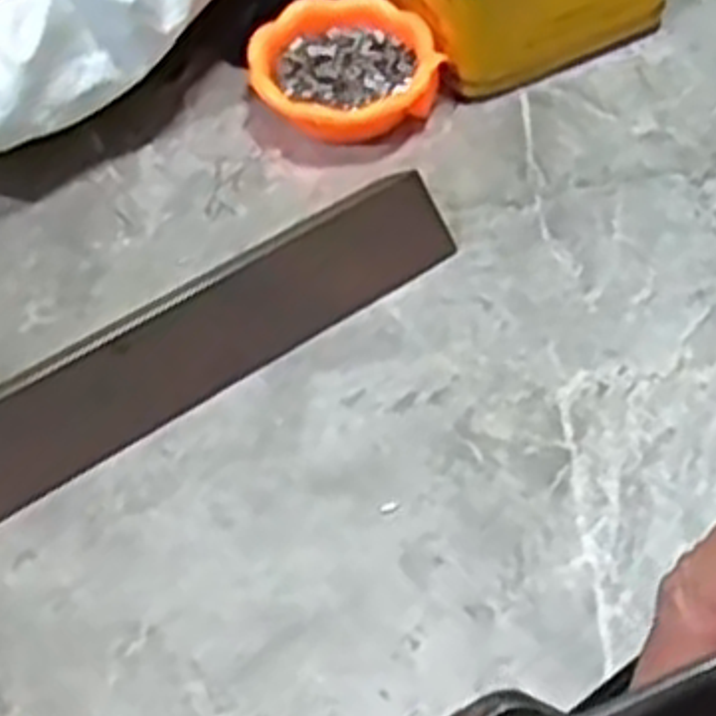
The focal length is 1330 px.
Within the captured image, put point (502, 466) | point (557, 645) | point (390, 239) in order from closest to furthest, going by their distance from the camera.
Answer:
point (557, 645), point (502, 466), point (390, 239)

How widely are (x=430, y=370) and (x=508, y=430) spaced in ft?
0.13

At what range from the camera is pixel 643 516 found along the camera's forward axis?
444mm

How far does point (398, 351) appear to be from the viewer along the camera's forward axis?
0.49m

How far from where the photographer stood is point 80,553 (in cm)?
45.2

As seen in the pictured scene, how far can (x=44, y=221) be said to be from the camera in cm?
54.5

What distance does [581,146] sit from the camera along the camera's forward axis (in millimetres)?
556

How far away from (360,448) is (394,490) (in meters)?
0.02

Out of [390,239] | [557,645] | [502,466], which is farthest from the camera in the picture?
[390,239]

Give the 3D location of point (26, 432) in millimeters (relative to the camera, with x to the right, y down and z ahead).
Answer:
(-112, 25, 467)

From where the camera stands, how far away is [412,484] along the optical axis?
0.46 m

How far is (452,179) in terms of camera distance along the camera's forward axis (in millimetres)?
546

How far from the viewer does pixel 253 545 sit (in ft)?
1.47

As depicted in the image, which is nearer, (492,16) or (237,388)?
(237,388)

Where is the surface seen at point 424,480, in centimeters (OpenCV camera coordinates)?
(2.3, 4.2, 45.9)

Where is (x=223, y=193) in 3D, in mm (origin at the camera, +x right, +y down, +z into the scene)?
(-55, -68, 549)

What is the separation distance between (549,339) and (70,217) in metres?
0.20

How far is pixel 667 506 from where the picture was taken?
1.461 ft

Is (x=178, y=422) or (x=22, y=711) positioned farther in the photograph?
(x=178, y=422)

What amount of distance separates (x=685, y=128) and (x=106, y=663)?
1.039 ft

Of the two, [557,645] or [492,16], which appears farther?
[492,16]

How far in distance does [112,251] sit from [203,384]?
3.19 inches

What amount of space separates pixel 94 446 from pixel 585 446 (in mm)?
171
